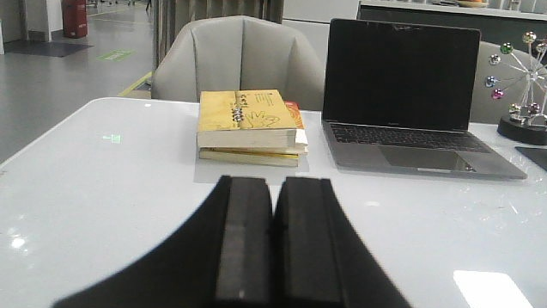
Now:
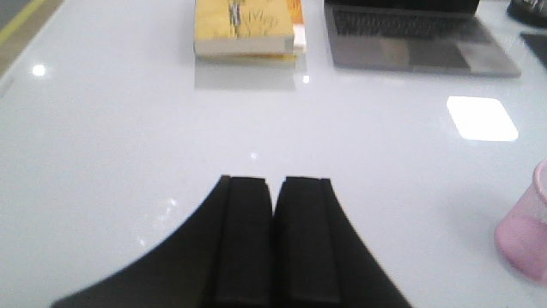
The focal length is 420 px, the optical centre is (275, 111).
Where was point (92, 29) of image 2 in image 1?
[94, 134]
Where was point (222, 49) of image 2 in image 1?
[225, 142]
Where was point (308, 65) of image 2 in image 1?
[311, 166]
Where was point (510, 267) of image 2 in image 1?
out of view
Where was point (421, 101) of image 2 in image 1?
[430, 196]
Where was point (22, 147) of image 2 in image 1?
[0, 229]
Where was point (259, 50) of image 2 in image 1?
[261, 144]
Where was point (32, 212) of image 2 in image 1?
out of view
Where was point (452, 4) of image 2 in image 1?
[445, 122]
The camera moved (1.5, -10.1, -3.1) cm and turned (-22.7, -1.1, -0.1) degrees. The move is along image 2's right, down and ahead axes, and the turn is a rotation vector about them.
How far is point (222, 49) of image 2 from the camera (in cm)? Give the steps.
Same point in image 1: (225, 142)
Lens distortion: small
Without the rotation = (225, 142) rotated by (22.7, 1.1, 0.1) degrees = (231, -29)
Parallax in y = -29 − 49 = -78 px
Pixels from centre = -29 − 111 = -140 px
Depth = (focal length × move down − pixels from centre × move ahead) ÷ parallax = (420 × (-10.1) − (-140) × (-3.1)) ÷ (-78) = (-4242 − 434) ÷ (-78) = -4676 ÷ (-78) = 59.9 cm
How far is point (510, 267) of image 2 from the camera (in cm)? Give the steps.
Same point in image 1: out of view, so can't triangulate
Depth ≈ 42.2 cm
